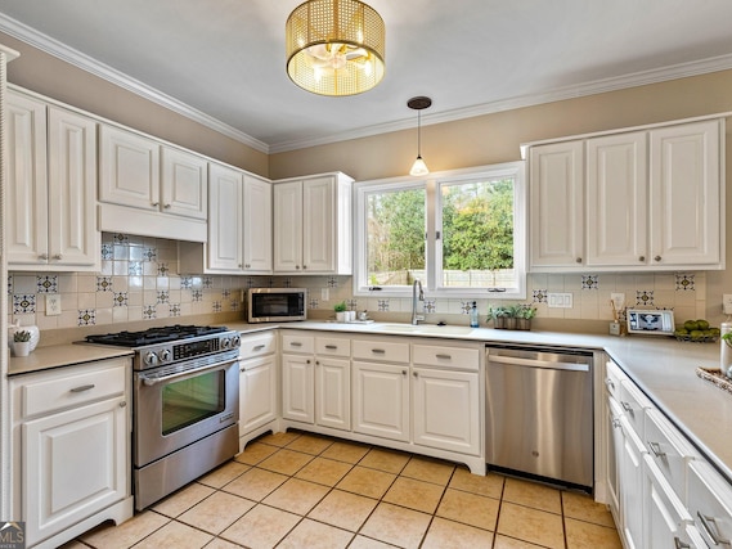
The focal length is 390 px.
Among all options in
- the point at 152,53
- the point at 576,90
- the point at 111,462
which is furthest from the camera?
the point at 576,90

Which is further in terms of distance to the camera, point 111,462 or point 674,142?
point 674,142

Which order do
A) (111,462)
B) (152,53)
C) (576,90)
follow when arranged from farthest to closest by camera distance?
(576,90), (152,53), (111,462)

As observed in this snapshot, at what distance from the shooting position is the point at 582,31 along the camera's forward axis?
2.23 metres

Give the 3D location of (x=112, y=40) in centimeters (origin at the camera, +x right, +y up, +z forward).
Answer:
(-148, 137, 224)

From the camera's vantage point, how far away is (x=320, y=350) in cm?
308

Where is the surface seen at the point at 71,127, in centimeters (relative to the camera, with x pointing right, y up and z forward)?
(-163, 81, 211)

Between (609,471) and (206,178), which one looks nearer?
(609,471)

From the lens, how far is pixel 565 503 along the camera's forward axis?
2.27 meters

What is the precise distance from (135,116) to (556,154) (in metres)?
2.96

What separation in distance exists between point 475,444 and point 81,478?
2247 millimetres

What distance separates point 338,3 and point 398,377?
2.26 m

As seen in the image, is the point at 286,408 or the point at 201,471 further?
the point at 286,408

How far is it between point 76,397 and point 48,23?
6.62 ft

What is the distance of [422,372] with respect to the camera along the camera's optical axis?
275 cm

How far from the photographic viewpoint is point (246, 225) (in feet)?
11.0

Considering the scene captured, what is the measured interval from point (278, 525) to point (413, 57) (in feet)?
9.25

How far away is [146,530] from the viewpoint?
1986 millimetres

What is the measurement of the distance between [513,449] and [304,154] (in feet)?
10.4

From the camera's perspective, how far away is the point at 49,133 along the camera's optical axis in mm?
2012

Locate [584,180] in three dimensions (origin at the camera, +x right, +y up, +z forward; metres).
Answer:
(1.43, 0.61, 2.60)

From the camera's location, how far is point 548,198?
269cm

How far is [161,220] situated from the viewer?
2616 mm
